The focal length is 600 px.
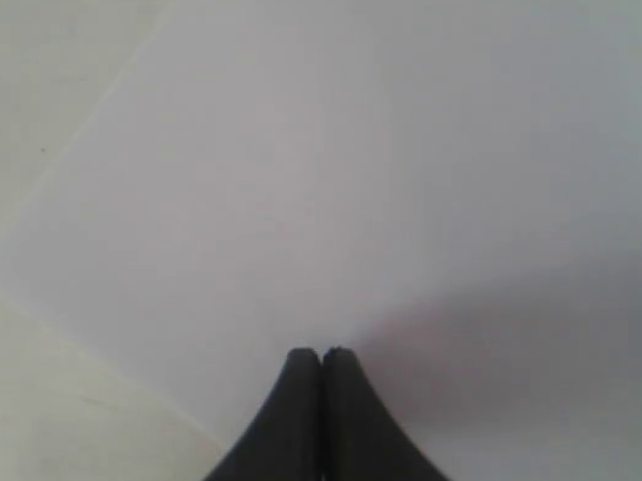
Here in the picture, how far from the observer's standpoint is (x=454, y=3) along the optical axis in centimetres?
14.2

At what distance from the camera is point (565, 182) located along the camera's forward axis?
13.9cm

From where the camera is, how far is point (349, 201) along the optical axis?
13.7 centimetres

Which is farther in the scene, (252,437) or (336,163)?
(336,163)

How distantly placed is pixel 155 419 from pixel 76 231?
44 millimetres

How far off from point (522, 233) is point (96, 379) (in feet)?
0.326

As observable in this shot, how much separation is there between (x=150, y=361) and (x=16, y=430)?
0.031m

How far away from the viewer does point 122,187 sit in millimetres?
135

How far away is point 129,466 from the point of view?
0.424ft

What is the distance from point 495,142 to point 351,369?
0.066 m

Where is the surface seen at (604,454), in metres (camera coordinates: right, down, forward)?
(0.061, 0.046, 0.134)

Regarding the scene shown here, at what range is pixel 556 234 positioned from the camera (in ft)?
0.453

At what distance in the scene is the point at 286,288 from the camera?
134 millimetres

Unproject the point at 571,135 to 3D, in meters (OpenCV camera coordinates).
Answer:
(0.058, -0.024, 0.140)

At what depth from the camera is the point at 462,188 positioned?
13.8cm

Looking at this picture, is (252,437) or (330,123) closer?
(252,437)

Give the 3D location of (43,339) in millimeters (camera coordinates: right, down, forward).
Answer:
(-60, 21, 131)

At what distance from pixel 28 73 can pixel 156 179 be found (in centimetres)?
3.8

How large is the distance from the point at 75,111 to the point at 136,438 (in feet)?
0.241

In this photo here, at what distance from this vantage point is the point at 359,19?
5.54 inches
